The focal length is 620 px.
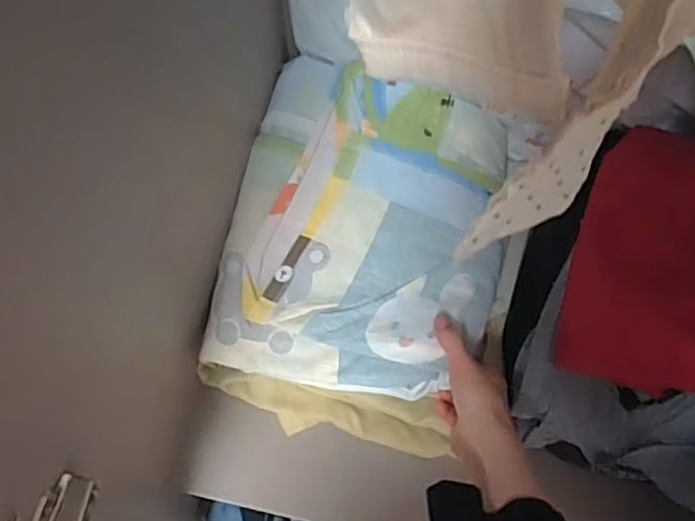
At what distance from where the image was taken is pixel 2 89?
444 mm

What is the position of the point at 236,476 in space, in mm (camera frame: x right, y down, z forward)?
(-114, 224, 661)

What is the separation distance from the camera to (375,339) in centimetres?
57.0

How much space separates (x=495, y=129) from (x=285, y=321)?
1.010ft

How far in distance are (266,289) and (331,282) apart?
6.3 cm

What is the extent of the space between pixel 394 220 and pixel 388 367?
0.15 m

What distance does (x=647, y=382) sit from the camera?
504mm

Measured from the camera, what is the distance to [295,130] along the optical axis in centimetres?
64.5

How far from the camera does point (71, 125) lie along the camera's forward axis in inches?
19.42

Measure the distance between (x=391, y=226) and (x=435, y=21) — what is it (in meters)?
0.47

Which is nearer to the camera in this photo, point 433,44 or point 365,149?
point 433,44

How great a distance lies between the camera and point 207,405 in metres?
0.65

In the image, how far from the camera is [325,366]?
1.917 feet

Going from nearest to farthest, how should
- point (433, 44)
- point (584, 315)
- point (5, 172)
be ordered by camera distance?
point (433, 44), point (5, 172), point (584, 315)

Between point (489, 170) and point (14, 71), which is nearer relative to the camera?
point (14, 71)

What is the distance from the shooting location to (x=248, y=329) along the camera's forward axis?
59.1 centimetres

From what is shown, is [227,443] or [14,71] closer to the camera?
[14,71]

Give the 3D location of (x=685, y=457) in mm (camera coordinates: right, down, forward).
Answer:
(305, 178, 554)

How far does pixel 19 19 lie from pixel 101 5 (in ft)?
0.19

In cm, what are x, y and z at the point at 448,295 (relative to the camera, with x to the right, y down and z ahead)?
(9.8, 3.4, 60.0)

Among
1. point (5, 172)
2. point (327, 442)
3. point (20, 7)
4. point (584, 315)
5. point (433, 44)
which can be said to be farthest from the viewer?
point (327, 442)

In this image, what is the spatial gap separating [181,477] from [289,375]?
0.16 m

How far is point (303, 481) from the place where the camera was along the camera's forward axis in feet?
2.20
